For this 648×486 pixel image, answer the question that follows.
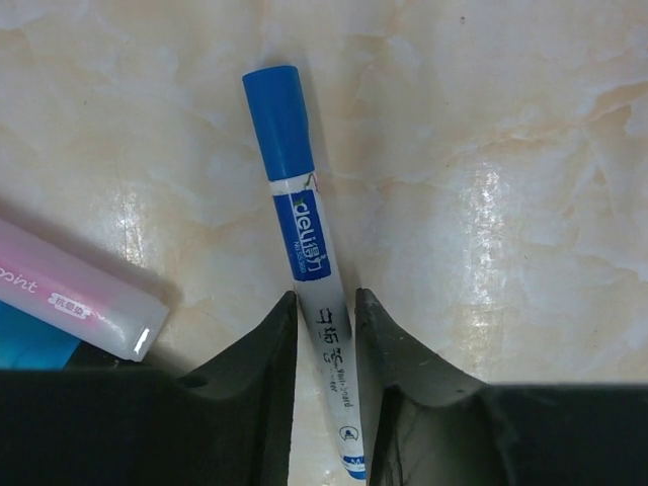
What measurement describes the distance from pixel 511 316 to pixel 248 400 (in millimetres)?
121

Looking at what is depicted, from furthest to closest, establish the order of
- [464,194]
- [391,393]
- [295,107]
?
[464,194]
[295,107]
[391,393]

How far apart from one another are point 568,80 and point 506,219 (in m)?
0.05

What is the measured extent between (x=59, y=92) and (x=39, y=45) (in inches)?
0.55

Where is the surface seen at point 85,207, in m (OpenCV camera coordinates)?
(-0.078, -0.012, 0.144)

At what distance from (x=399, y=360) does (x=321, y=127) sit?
80 mm

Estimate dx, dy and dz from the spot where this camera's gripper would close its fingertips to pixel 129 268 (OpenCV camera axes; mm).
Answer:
(-68, -11, 0)

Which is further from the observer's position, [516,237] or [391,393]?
[516,237]

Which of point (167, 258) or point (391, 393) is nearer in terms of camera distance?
point (391, 393)

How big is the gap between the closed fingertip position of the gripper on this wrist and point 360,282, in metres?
0.01

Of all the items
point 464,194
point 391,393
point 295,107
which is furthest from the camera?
point 464,194

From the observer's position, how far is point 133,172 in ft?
0.46

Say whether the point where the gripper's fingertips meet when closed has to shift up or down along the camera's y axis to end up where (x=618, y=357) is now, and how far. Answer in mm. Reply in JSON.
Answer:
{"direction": "down", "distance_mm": 24}

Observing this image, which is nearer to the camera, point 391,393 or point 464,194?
point 391,393

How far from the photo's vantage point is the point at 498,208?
14.6cm

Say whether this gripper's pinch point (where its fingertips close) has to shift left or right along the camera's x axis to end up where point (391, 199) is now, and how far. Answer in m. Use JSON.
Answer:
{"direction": "right", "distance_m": 0.020}

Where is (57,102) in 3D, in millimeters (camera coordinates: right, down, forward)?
(-82, -43, 135)

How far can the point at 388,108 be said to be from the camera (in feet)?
0.45

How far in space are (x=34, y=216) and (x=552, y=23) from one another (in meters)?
0.17

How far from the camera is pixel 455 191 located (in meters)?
0.14

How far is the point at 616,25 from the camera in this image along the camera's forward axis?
0.13m

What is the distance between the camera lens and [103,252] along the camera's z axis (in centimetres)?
14.8

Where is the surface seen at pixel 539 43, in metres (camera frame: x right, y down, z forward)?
(0.066, -0.061, 0.132)

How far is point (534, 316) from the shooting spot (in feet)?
0.51

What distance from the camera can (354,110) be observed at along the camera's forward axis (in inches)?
5.38

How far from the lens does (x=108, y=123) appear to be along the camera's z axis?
136mm
